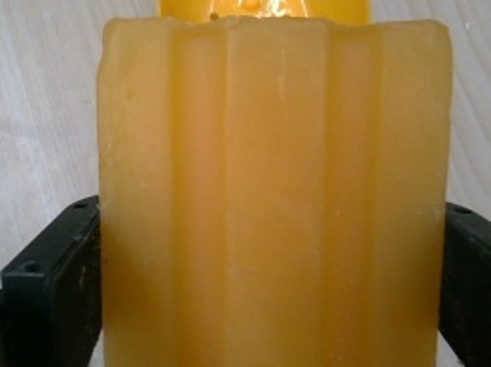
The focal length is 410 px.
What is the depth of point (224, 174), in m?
0.074
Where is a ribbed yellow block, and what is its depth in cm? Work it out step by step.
Pixel: (273, 216)
Opposite edges: (101, 215), (442, 215)
Apparent size = 442 - 101 = 341 px
Actual size ~ 6.6 cm
Distance = focal length * actual size / apparent size = 410 * 6.6 / 341 = 7.9 cm
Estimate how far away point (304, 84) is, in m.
0.073
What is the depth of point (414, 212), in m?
0.078
